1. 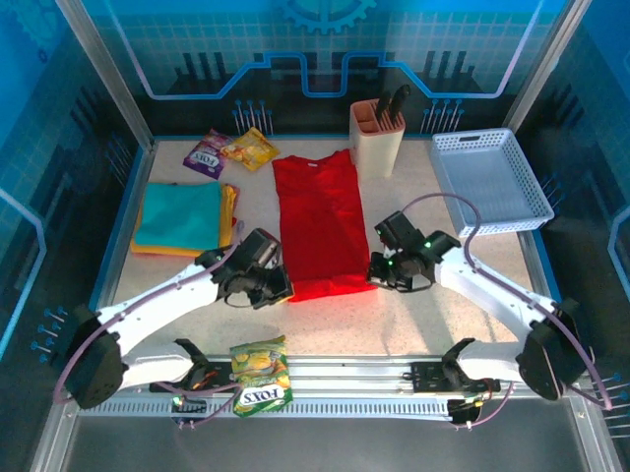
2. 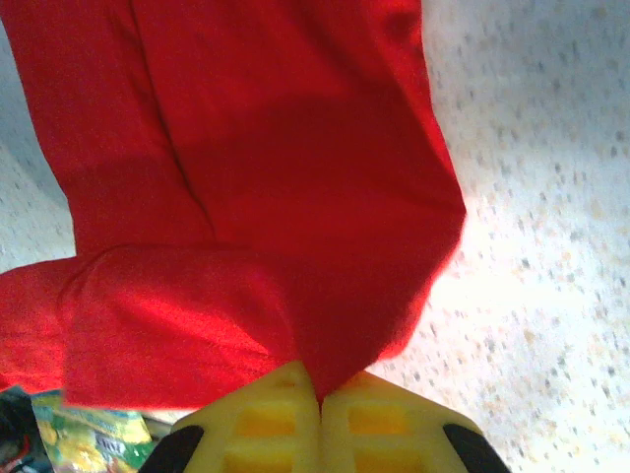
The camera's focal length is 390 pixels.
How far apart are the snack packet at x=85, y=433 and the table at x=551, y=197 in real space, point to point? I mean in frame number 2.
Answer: 35.3 centimetres.
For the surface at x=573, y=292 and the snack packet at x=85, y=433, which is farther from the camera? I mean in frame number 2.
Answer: The snack packet at x=85, y=433.
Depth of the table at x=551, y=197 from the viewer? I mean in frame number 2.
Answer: 14.9 centimetres.
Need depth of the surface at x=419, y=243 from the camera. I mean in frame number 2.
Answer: 16.4 centimetres.
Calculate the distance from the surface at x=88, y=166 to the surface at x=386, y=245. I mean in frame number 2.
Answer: 18.6 centimetres.
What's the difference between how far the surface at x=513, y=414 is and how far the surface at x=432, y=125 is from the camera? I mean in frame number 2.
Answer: 2.9 centimetres.
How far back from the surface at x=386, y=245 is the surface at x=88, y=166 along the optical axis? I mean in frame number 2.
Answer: 6.2 centimetres.
